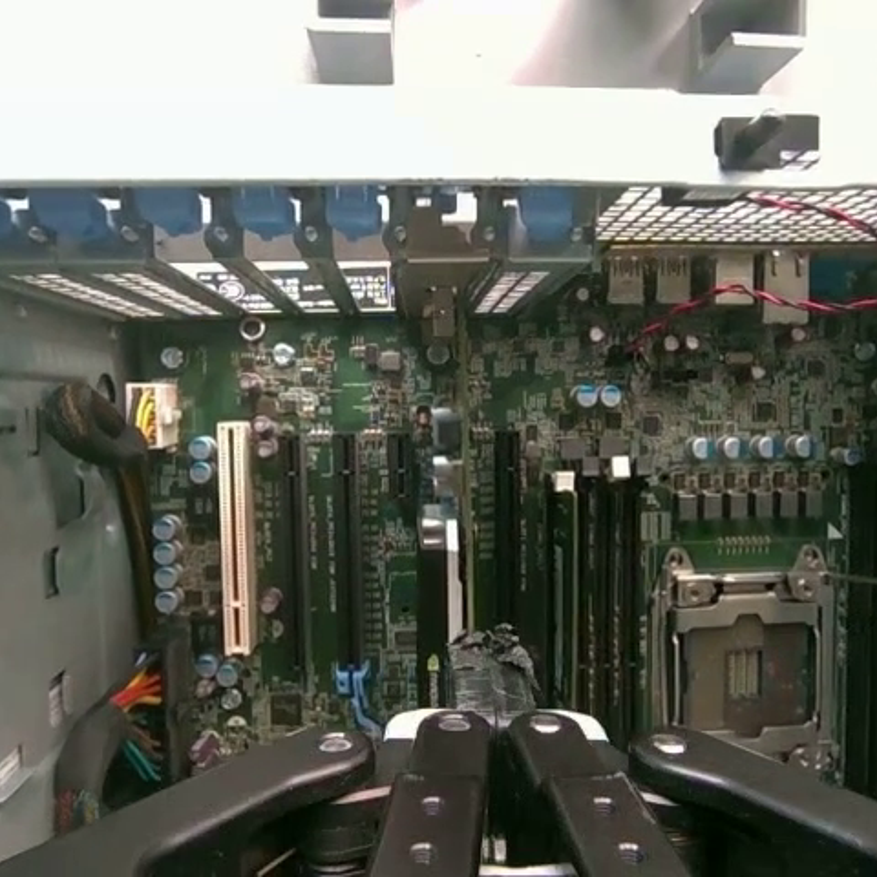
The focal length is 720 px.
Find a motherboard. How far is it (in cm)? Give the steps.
Position in the image: (386, 485)
Edges: (155, 518), (848, 520)
Size in the image = √((848 - 155)² + (520 - 518)²) = 693 px
Real size ≈ 27.2 cm
Distance = focal length · real size / size in the image = 720 · 27.2 / 693 = 28.3 cm
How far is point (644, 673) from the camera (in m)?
0.284
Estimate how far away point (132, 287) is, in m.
0.199
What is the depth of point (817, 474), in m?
0.286
